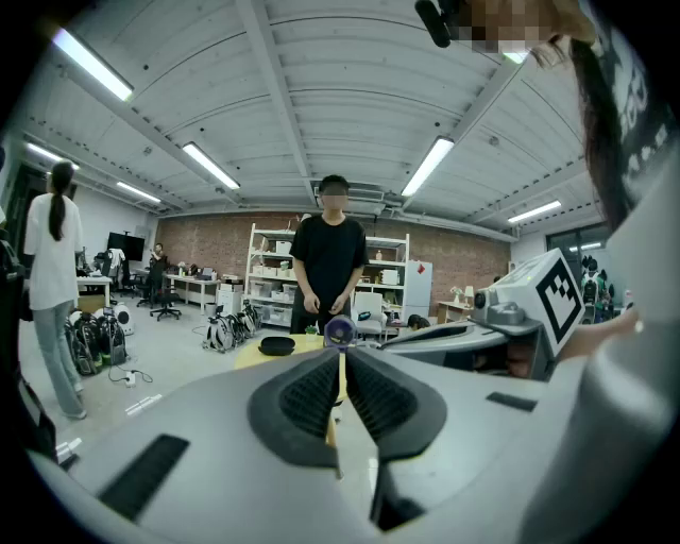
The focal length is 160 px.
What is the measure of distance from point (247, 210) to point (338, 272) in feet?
11.615

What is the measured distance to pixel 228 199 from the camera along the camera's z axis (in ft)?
9.988

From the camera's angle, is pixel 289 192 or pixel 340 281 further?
pixel 289 192

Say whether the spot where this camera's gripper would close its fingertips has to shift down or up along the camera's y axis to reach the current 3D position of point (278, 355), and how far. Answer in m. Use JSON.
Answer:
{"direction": "down", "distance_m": 0.321}

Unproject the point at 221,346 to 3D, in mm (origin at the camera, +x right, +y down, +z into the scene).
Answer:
(-1505, 961, 1623)

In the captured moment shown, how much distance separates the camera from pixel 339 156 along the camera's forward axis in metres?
2.087

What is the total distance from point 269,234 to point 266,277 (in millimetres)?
859

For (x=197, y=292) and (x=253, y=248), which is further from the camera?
(x=197, y=292)

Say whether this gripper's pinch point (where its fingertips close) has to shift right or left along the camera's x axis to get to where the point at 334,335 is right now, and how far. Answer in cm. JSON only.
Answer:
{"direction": "left", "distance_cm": 4.4}

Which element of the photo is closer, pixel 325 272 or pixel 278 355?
pixel 278 355

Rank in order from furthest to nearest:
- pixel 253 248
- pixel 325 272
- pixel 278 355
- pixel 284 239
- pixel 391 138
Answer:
1. pixel 284 239
2. pixel 253 248
3. pixel 391 138
4. pixel 325 272
5. pixel 278 355

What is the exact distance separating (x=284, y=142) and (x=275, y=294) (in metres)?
2.388

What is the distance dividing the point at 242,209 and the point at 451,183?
4.452m

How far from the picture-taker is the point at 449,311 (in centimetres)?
281.7

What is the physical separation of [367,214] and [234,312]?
3451mm

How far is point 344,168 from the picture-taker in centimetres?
236.2

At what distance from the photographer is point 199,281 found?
2798 mm

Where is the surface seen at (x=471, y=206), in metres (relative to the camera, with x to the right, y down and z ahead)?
(2.839, -1.402, 2.809)

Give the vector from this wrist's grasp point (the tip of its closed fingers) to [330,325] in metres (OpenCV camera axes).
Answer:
(-0.059, 0.214, 0.639)

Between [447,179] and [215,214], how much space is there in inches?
209.83

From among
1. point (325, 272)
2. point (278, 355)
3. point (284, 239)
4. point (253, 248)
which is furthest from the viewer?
point (284, 239)

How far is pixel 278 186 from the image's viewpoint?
9.888 ft

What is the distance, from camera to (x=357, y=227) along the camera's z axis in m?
1.149

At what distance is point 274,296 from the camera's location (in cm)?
266.4

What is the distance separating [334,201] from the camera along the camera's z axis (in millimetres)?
994

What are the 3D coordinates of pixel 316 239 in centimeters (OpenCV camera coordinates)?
(-17.3, -21.2, 107.2)

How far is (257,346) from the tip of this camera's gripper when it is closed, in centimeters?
78.3
